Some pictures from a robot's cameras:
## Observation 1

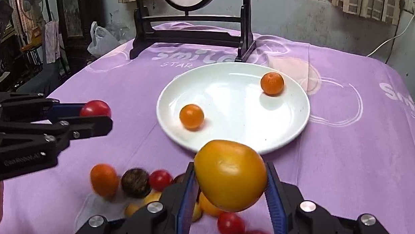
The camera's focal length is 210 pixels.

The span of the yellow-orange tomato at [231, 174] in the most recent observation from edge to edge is 1.5 inches.
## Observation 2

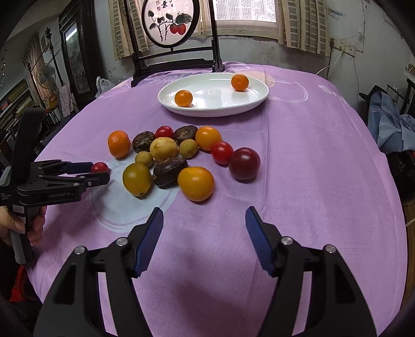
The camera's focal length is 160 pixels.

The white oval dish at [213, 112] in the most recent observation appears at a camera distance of 10.1 inches.
